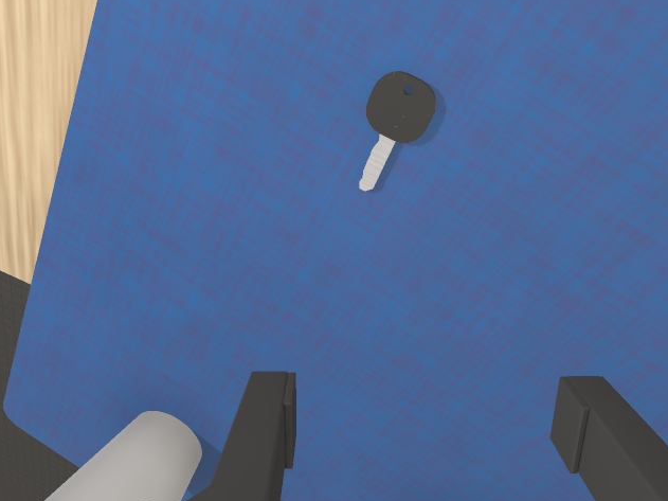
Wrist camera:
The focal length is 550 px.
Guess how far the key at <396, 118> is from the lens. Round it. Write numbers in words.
twenty-three centimetres
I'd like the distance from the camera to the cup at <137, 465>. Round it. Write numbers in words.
thirty-four centimetres
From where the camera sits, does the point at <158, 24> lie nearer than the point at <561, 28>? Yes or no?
no
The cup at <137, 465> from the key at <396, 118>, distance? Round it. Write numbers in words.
twenty-six centimetres
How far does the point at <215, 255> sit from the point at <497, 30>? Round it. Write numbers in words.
eighteen centimetres
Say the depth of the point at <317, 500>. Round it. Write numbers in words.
thirty-seven centimetres
